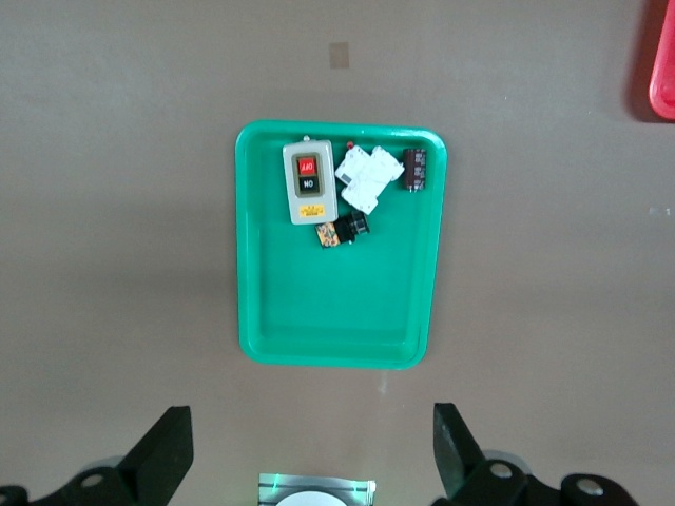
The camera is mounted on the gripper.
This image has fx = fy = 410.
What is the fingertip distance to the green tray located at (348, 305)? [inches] 16.7
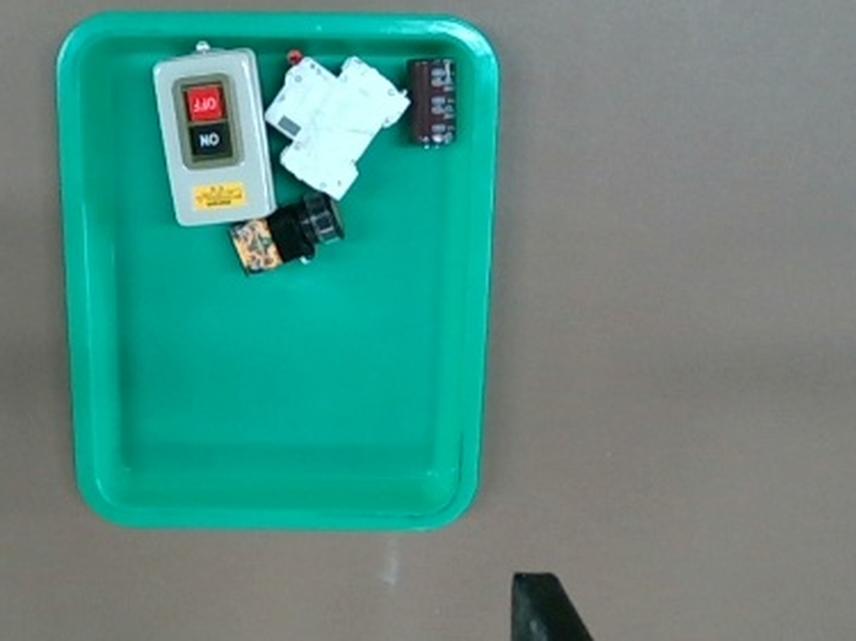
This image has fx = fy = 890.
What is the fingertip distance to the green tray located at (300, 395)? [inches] 17.1
